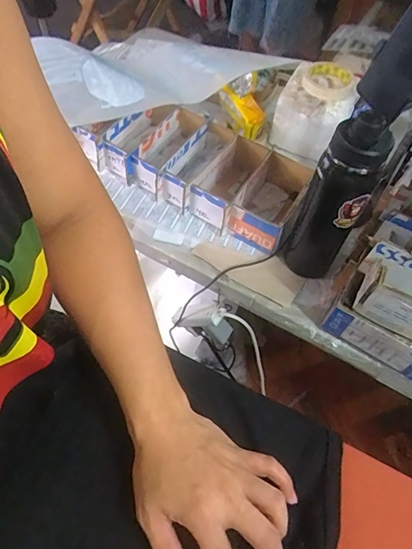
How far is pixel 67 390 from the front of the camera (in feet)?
1.227

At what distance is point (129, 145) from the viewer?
0.756 meters

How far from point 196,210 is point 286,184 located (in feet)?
0.572

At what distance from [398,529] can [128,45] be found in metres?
1.099

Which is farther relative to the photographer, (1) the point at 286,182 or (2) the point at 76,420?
(1) the point at 286,182

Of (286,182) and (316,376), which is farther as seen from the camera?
(316,376)

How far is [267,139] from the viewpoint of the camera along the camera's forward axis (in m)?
0.838

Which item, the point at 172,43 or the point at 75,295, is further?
the point at 172,43

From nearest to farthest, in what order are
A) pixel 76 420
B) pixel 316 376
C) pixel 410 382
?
pixel 76 420 → pixel 410 382 → pixel 316 376

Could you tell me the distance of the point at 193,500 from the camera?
0.304 metres

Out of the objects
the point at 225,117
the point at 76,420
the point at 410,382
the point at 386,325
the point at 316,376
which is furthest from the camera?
the point at 316,376

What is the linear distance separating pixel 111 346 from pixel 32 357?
7.4 cm

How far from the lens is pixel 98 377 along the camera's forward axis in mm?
385

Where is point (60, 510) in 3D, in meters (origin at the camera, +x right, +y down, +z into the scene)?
(-0.125, 0.202, 0.339)

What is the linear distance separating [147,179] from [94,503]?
20.53 inches

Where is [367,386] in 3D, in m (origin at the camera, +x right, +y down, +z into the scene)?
(0.520, 0.362, 1.273)

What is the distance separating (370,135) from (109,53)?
0.816 metres

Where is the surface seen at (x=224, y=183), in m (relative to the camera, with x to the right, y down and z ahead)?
(0.036, -0.177, 0.768)

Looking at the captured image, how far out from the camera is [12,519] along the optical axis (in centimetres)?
32.9

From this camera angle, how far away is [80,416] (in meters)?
0.370

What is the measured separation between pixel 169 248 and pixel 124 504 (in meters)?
0.405

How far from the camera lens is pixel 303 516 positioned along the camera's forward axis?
0.341m

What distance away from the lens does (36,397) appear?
0.365 metres
